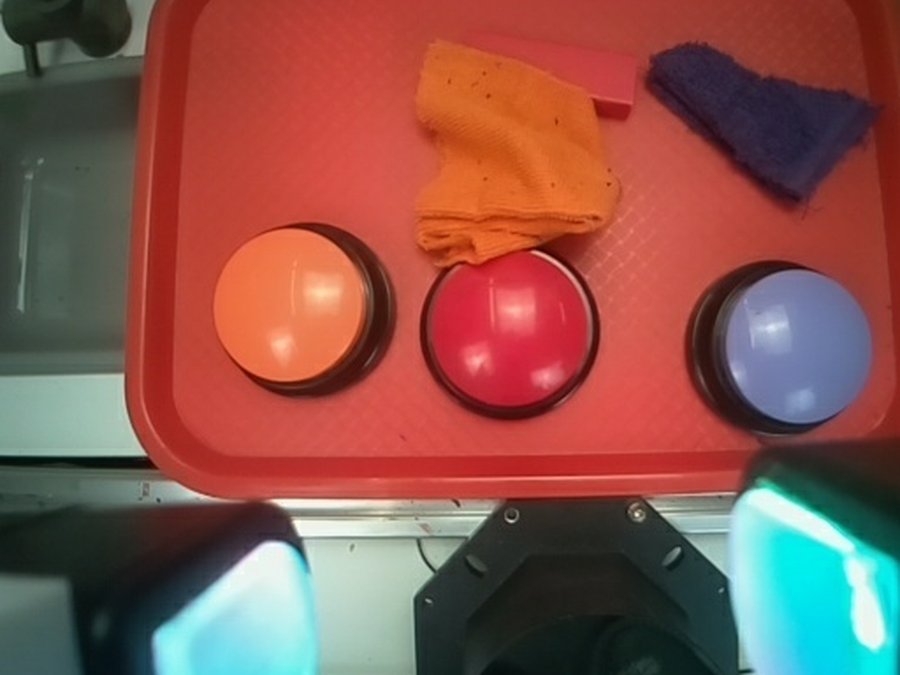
I need the width of the red button at (x=512, y=333).
a) 3.2 inches b) 5.1 inches
a)
In terms of depth, which comes first from the camera: the red tray at (x=185, y=164) or the orange knitted cloth at (x=512, y=152)?
a) the orange knitted cloth b) the red tray
a)
Estimate how far from the lens the red button at (x=512, y=333) is.
a) 10.2 inches b) 7.0 inches
a)
